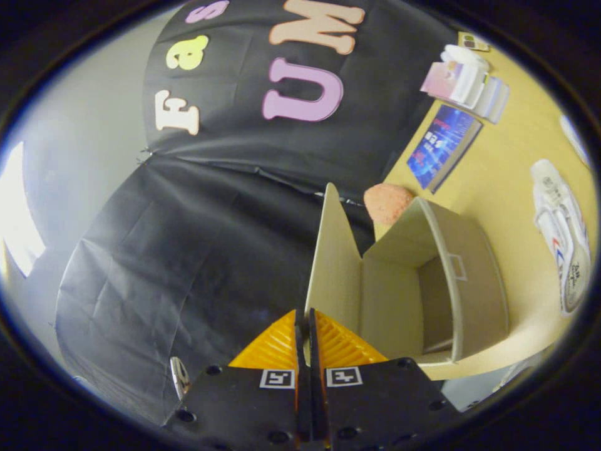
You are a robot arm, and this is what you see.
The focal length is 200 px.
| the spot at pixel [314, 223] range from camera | 899 millimetres |
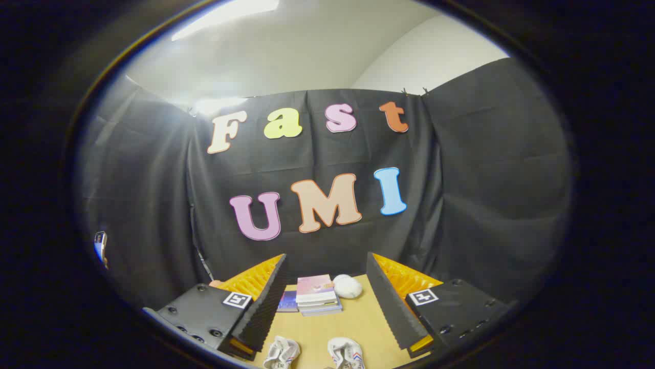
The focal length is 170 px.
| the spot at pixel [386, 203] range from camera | 988 millimetres |
